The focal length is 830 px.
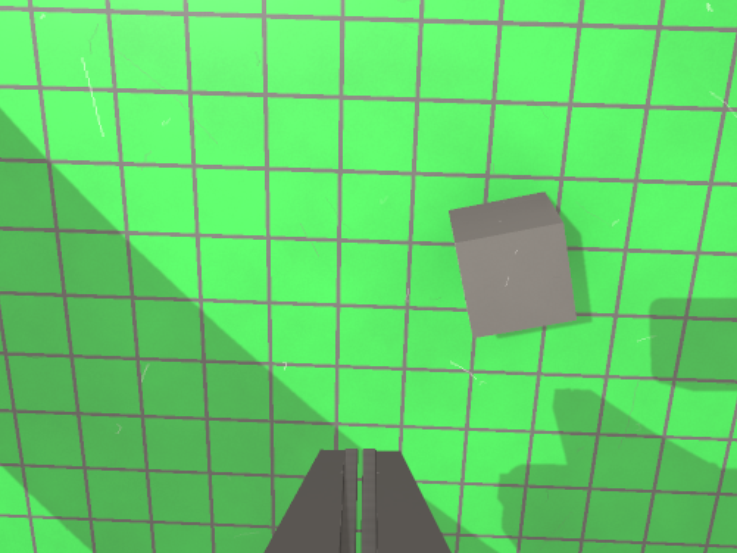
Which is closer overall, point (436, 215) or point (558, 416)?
point (436, 215)

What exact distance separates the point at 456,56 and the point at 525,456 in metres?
0.160

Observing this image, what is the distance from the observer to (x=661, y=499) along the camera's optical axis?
33.7 cm

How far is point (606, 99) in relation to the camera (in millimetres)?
277

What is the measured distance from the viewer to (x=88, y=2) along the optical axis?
270 millimetres

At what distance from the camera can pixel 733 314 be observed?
0.305 metres

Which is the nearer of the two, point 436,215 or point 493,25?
point 493,25

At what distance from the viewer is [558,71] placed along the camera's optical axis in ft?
0.899

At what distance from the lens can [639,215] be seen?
0.292 meters

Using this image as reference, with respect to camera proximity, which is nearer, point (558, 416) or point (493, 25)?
point (493, 25)

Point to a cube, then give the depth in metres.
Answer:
(514,265), 0.264 metres

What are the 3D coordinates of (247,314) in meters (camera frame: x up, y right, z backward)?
(-0.014, -0.045, -0.311)

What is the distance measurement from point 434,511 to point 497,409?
0.054m

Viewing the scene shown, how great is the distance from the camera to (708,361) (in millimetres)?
313

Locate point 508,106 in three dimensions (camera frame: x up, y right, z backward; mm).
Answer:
(57, 47, -279)

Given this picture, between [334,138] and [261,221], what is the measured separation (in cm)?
4.0

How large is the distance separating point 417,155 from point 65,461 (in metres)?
0.191

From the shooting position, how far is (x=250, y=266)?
30.4cm
